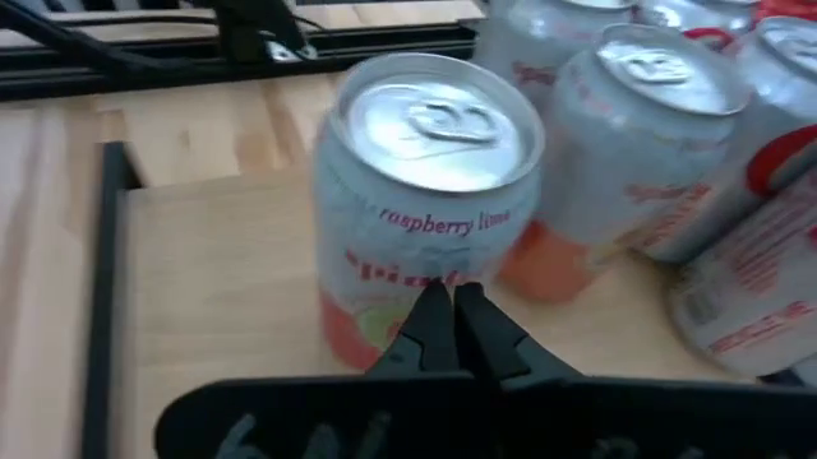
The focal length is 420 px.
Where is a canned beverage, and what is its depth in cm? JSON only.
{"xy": [651, 94], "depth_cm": 13.0}
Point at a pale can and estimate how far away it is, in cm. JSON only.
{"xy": [531, 37], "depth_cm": 17.2}
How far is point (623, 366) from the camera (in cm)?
20.6
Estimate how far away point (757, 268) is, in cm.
17.4
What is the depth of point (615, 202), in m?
0.15
